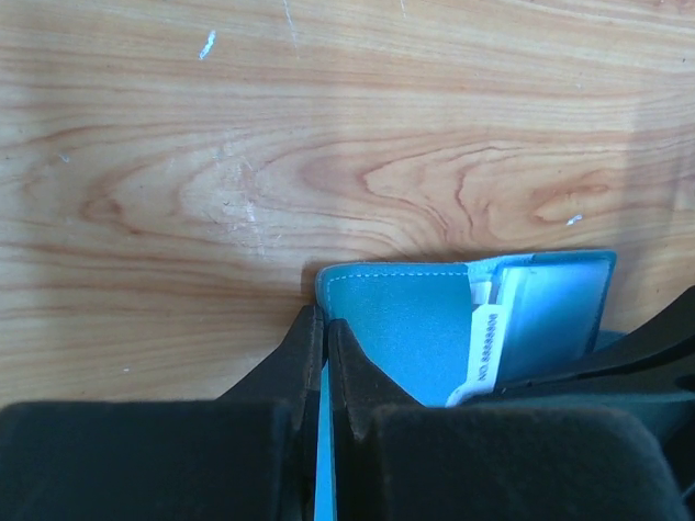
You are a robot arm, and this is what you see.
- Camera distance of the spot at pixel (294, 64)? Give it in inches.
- 4.9 in
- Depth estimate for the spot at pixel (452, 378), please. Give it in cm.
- 18.4 cm
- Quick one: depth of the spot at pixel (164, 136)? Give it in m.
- 0.113 m
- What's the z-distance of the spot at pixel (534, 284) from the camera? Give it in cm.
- 19.7 cm
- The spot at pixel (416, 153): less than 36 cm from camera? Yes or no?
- yes
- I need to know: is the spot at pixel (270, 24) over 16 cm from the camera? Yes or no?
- no
